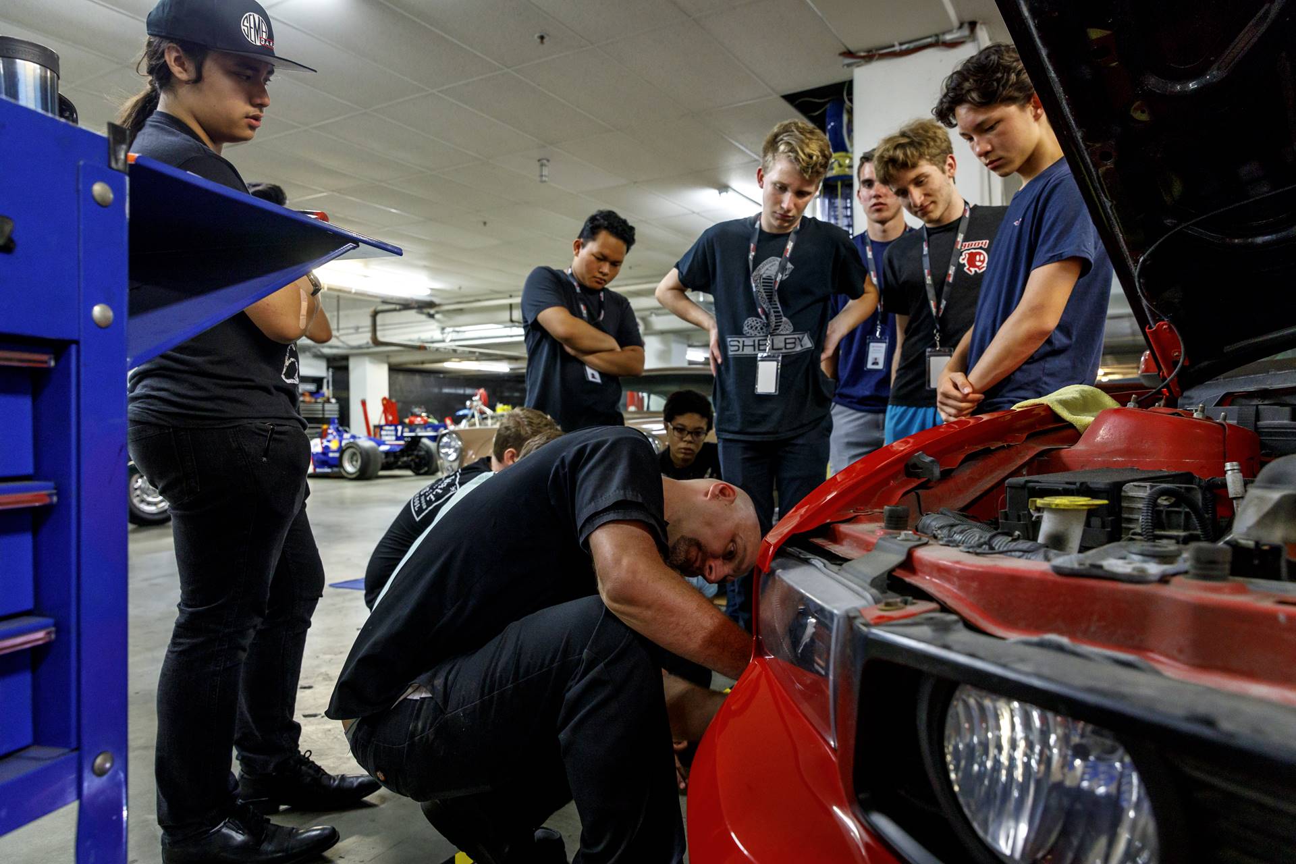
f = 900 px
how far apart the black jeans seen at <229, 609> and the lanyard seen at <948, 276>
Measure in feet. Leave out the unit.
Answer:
7
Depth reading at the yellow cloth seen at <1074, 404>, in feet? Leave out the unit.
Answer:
6
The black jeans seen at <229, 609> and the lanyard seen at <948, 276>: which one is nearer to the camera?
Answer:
black jeans
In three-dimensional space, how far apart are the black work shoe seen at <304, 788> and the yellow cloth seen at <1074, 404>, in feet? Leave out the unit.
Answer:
6
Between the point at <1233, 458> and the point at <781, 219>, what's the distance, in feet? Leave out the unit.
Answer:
5
